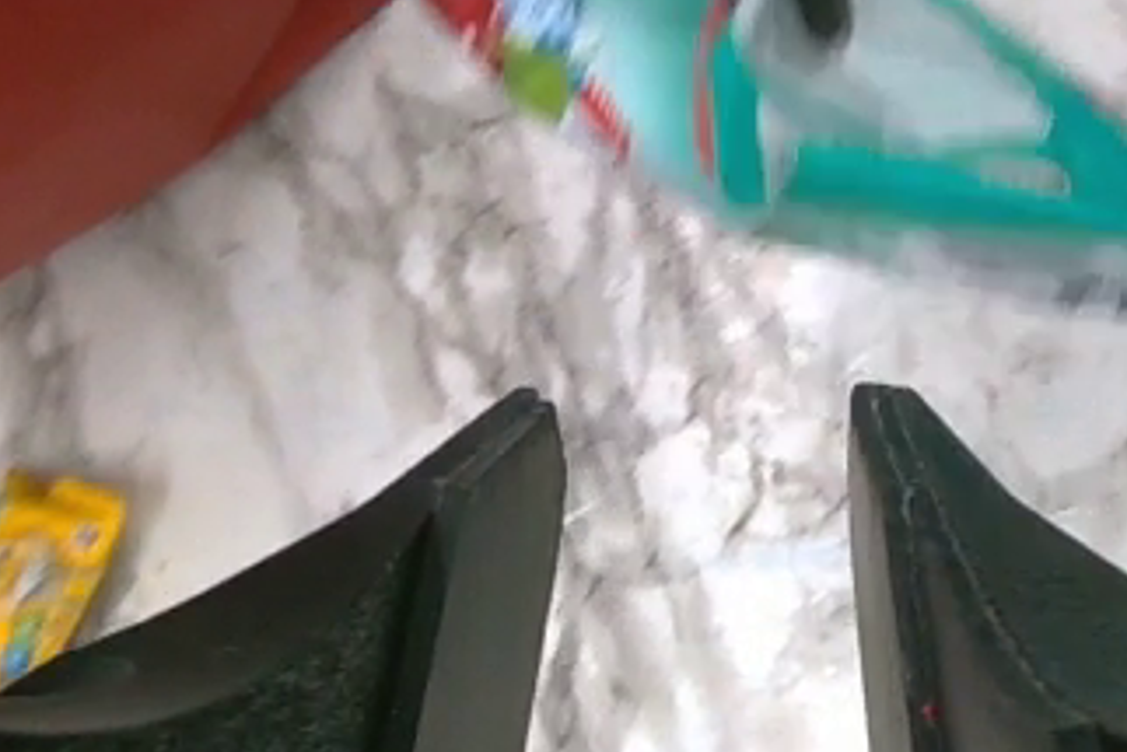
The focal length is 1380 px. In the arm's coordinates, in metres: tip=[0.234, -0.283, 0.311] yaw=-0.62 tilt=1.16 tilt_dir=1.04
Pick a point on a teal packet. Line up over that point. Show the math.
Teal packet: pixel (932, 152)
Going straight down, the gripper lands at: (928, 556)
Error right in the picture ≈ 0.024 m
Error up in the picture ≈ 0.038 m
Picture right, in the arm's axes = (cos(yaw), sin(yaw)) = (cos(-0.62), sin(-0.62)) = (0.814, -0.581)
Picture up, in the arm's axes = (-sin(yaw), cos(yaw)) = (0.581, 0.814)
Move = error right × picture right + error up × picture up = 0.024 × (0.814, -0.581) + 0.038 × (0.581, 0.814) = (0.042, 0.017) m
New position = tip + move = (0.234, -0.283) + (0.042, 0.017) = (0.276, -0.266) m
Length of the move = √(0.042² + 0.017²) = 0.045 m
Lined up already (within 0.02 m)? 0.045 ≥ 0.02, so no
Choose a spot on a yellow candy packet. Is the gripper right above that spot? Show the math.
Yellow candy packet: pixel (43, 554)
Going straight down, the gripper lands at: (928, 556)
Error right in the picture ≈ -0.285 m
Error up in the picture ≈ 0.004 m
Picture right, in the arm's axes = (cos(yaw), sin(yaw)) = (cos(-0.62), sin(-0.62)) = (0.814, -0.581)
Picture up, in the arm's axes = (-sin(yaw), cos(yaw)) = (0.581, 0.814)
Move = error right × picture right + error up × picture up = -0.285 × (0.814, -0.581) + 0.004 × (0.581, 0.814) = (-0.230, 0.169) m
New position = tip + move = (0.234, -0.283) + (-0.230, 0.169) = (0.004, -0.114) m
Length of the move = √((-0.230)² + 0.169²) = 0.285 m
Lined up (within 0.02 m)? 0.285 ≥ 0.02, so no
